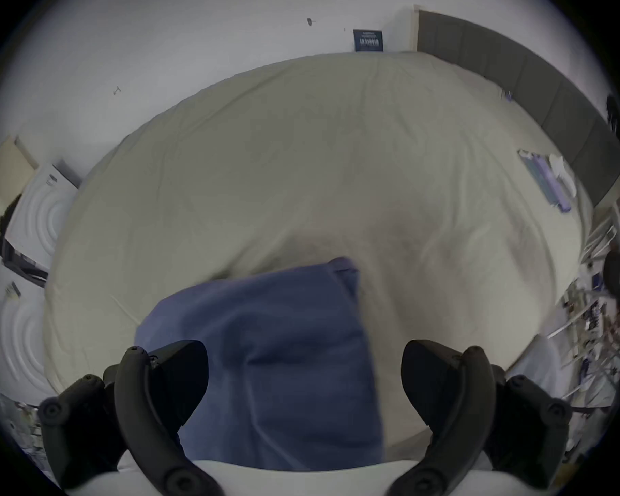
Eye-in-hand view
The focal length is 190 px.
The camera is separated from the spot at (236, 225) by 219mm.
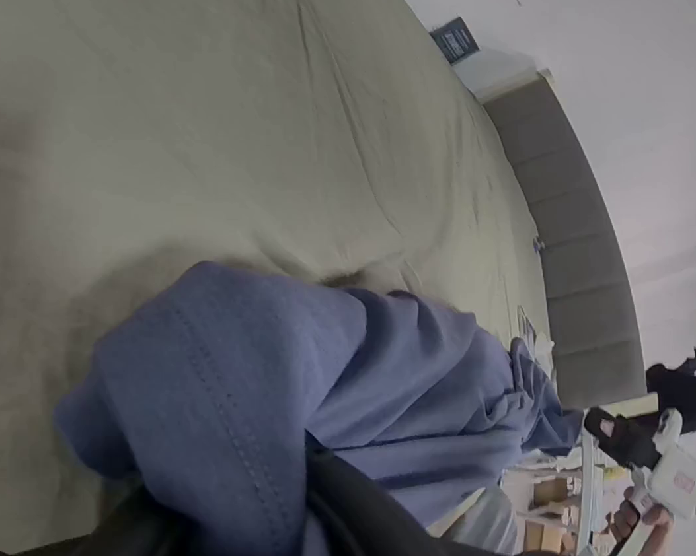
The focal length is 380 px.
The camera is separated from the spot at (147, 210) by 107mm.
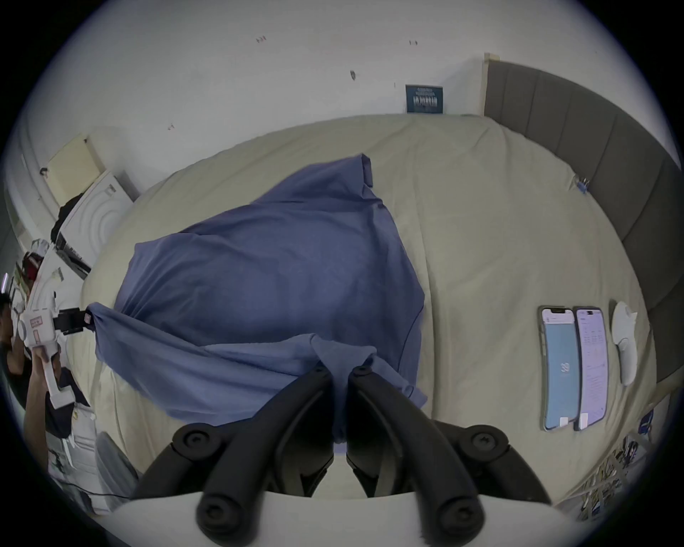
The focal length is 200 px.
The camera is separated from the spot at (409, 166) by 335mm.
